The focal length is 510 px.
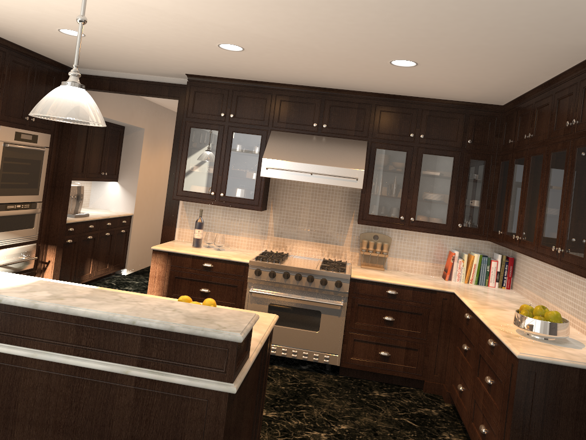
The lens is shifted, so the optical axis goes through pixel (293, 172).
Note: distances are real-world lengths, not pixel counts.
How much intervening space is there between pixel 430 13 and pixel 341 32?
0.64 metres

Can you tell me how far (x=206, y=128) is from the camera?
4983mm

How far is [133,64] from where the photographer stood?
4859mm

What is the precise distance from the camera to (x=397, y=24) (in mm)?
2790

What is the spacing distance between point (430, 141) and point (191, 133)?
91.1 inches

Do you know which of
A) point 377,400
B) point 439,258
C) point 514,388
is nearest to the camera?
point 514,388

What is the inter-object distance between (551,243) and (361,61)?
177 cm

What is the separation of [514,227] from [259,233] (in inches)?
95.2

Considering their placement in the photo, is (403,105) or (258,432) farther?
(403,105)

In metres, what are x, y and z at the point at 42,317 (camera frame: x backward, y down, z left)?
(-1.93, 0.55, 0.96)

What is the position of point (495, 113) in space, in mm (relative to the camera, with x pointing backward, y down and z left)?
(-4664, -539, -1873)

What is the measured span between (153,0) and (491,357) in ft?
9.77

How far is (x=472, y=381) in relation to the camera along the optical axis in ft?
11.6

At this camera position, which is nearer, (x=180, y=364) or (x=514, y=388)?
(x=180, y=364)

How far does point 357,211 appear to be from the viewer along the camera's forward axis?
5080 mm

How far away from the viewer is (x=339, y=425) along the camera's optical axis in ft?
11.7

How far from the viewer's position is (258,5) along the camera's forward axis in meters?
2.75

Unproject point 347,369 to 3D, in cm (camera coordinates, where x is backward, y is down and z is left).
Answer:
(-450, 175, -49)

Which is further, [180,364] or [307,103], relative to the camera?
[307,103]

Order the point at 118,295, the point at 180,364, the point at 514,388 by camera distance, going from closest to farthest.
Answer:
1. the point at 180,364
2. the point at 118,295
3. the point at 514,388

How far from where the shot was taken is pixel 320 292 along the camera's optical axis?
175 inches

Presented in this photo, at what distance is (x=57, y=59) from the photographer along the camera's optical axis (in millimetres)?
5109

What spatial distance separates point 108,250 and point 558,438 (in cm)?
573
